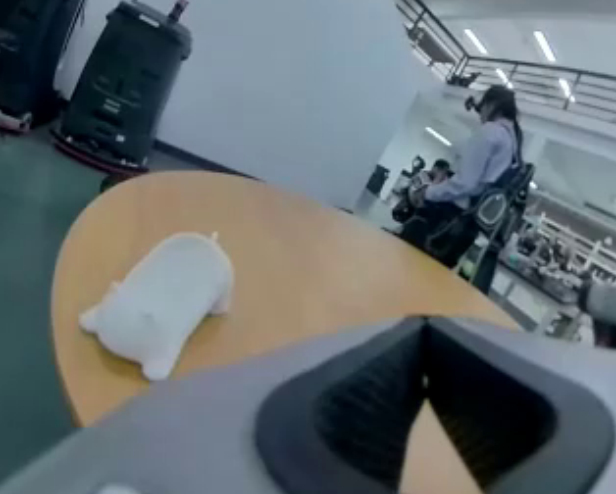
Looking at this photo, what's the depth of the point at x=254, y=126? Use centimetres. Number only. 246.3
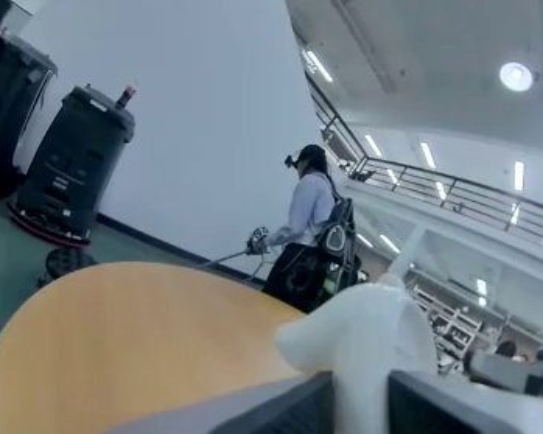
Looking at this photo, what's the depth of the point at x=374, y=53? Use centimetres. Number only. 452.8
